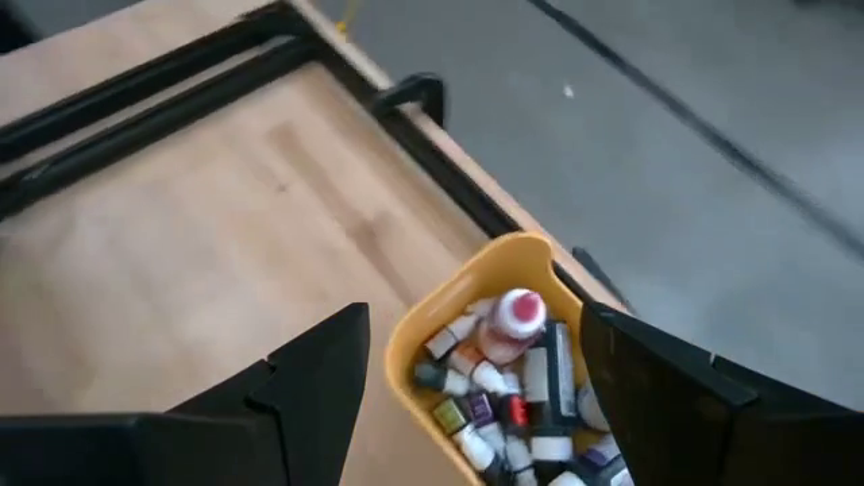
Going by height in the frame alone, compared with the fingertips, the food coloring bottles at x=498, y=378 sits lower.
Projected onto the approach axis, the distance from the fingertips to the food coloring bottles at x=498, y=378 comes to 16.2 cm.
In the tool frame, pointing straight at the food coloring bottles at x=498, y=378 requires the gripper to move down.
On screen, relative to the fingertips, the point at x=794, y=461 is lower.
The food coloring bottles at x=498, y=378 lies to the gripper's right.
